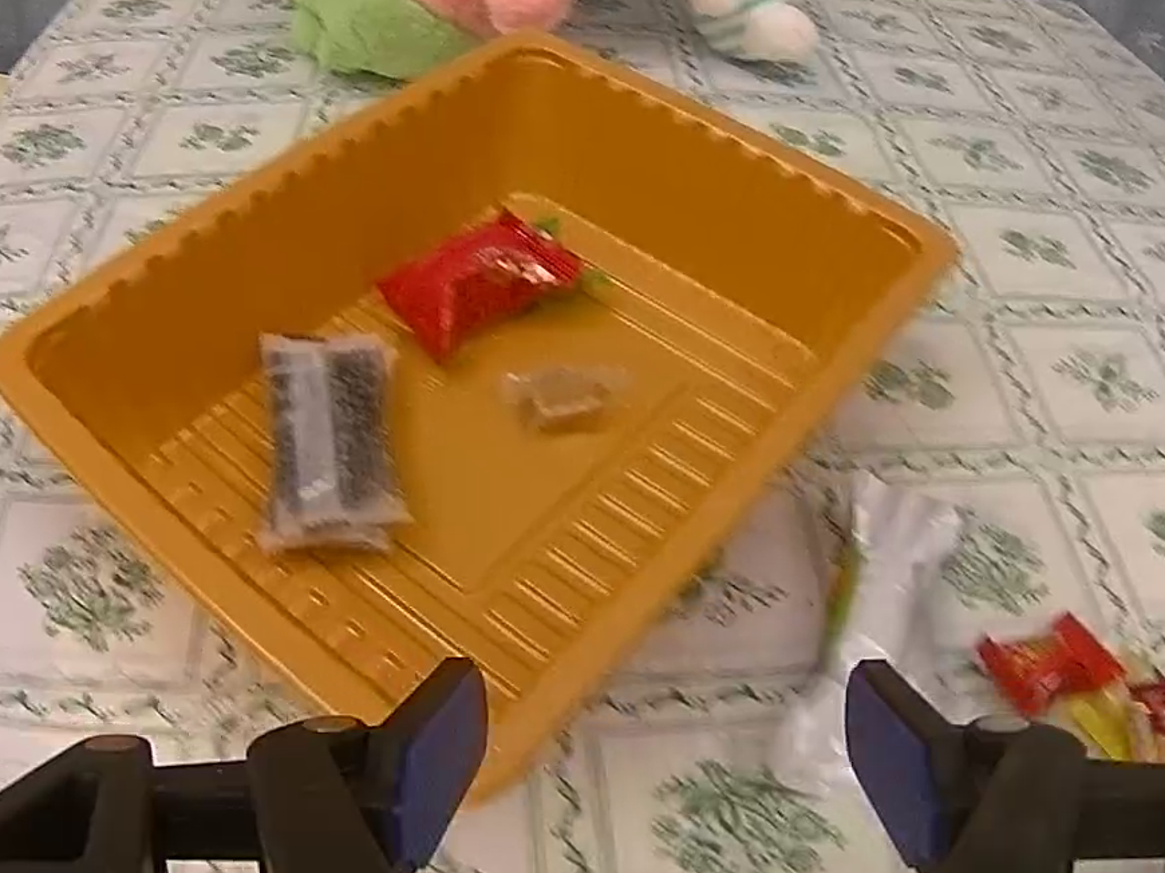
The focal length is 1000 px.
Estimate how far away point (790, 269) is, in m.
0.389
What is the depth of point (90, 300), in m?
0.279
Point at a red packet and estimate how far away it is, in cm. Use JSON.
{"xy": [481, 287], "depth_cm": 36.1}
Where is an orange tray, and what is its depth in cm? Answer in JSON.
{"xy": [802, 193], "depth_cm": 37.3}
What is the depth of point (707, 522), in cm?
25.7
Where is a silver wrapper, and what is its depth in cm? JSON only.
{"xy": [889, 554], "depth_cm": 31.2}
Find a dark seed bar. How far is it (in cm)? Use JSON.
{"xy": [330, 434], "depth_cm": 30.9}
